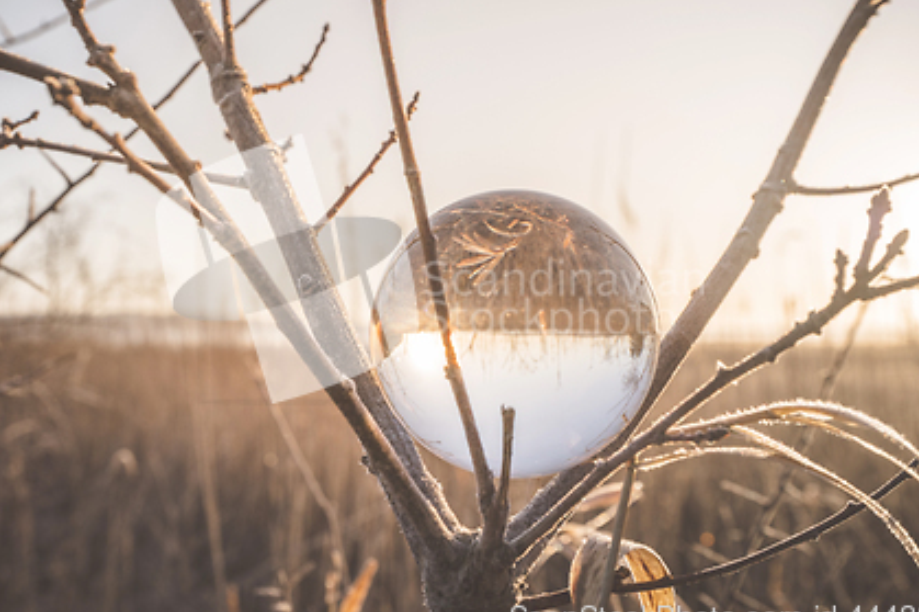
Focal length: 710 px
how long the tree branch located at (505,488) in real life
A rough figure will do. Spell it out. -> four centimetres
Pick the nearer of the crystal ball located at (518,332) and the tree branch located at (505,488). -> the tree branch
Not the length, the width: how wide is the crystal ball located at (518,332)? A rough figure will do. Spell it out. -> eight centimetres
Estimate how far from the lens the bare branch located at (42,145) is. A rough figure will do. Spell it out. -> nineteen centimetres
